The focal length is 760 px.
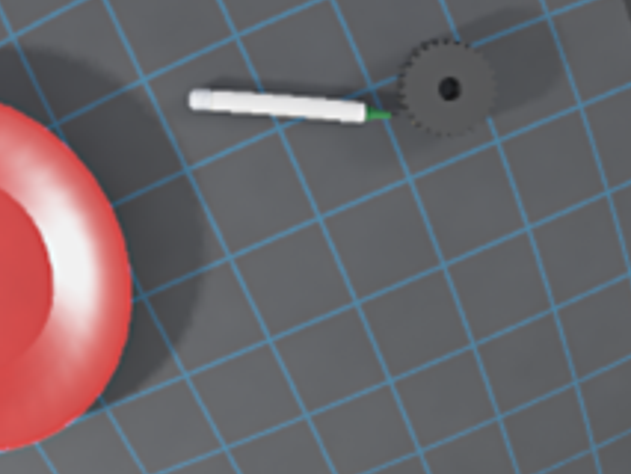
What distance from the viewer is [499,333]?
1.214 feet

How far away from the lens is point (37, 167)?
1.048ft

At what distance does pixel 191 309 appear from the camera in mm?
355

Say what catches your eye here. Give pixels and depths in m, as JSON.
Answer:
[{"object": "pen", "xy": [288, 105], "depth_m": 0.327}, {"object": "gear", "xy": [463, 93], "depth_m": 0.323}]

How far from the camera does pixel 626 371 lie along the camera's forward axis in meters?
0.382
